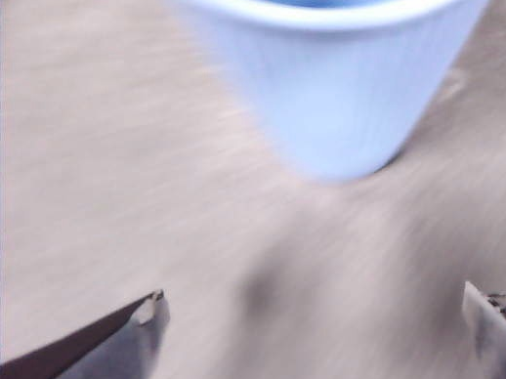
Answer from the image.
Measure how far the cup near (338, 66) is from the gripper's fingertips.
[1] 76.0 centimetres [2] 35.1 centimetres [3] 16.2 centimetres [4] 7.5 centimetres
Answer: 4
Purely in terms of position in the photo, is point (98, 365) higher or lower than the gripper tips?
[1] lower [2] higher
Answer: 1
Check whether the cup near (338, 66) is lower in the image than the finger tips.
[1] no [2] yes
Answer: 1
